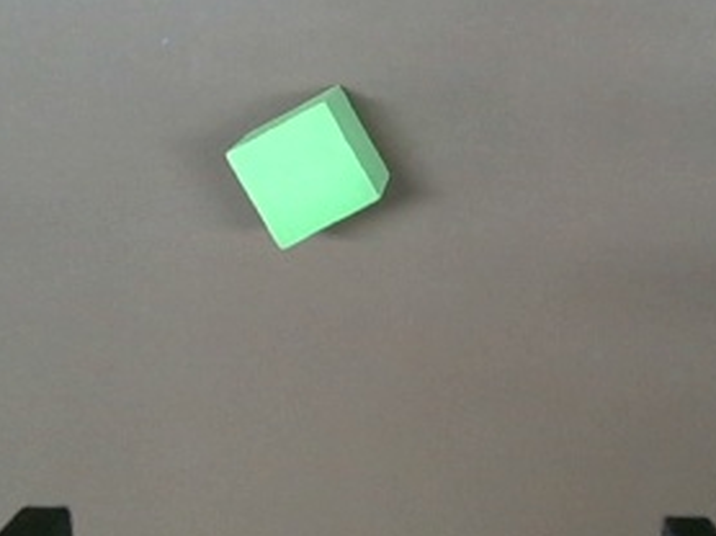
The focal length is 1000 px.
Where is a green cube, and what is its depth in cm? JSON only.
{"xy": [307, 168], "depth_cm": 51.7}
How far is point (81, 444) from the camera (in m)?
0.62
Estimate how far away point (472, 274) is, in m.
0.59
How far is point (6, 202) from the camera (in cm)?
59.0
